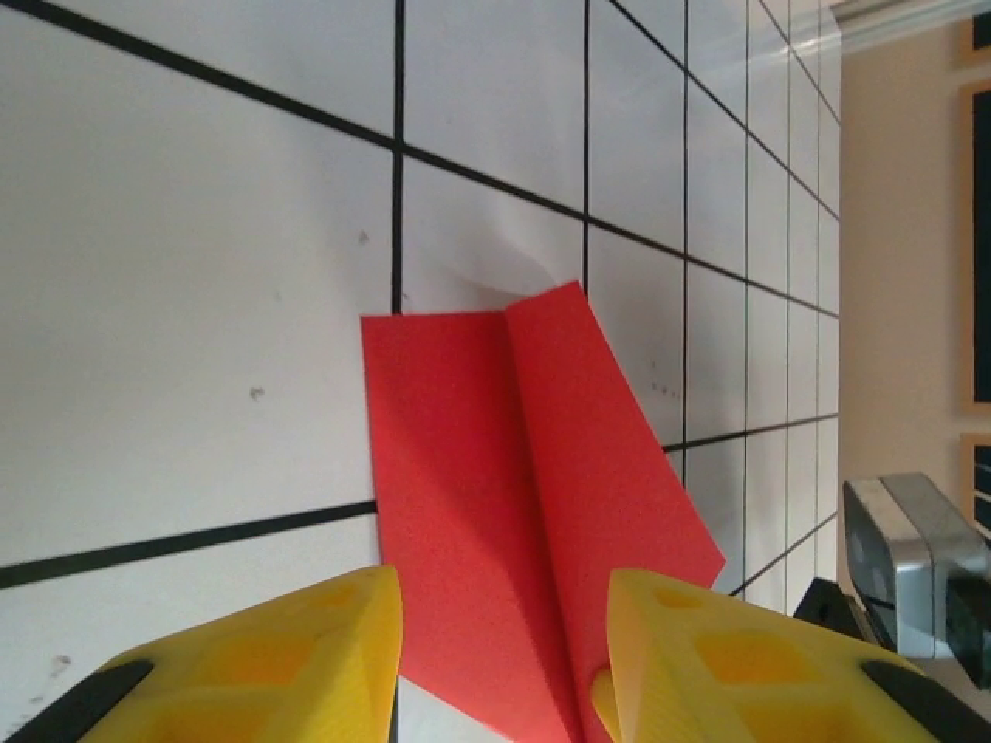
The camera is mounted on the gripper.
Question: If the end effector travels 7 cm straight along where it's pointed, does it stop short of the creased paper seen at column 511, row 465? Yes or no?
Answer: Yes

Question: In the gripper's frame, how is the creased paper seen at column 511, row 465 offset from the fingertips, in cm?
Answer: 0.4 to the right; 4.8 down; 10.4 forward

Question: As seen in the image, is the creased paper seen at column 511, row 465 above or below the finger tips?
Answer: Above

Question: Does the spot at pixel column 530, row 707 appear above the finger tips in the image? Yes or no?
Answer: No

